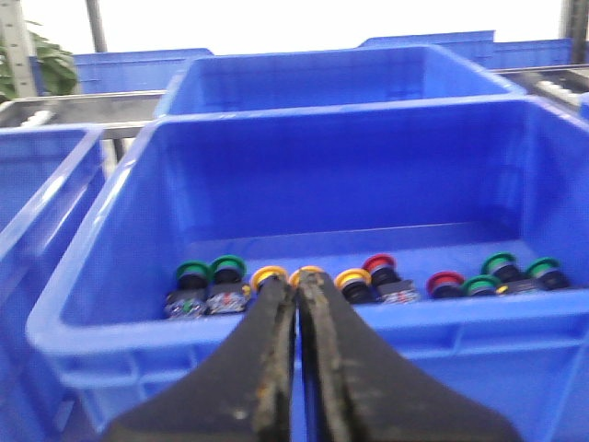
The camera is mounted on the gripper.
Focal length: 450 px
In camera coordinates, the surface at (342, 283) has a depth of 448 mm.
Relative to the camera, the surface at (263, 384) sits at a depth of 66 mm.
In camera coordinates, the surface at (455, 234) has a depth of 552 mm.
The surface at (39, 418) is at a depth of 319 mm.
In the depth comparison of the surface at (506, 325) and the surface at (401, 232), the closer one is the surface at (506, 325).
From the lens, the surface at (134, 156) is about 402 mm away.
distance from the surface at (506, 325) to the surface at (401, 232) is roughly 334 mm
The 3D distance between the surface at (342, 283) and the surface at (263, 384) comes to 390 mm.
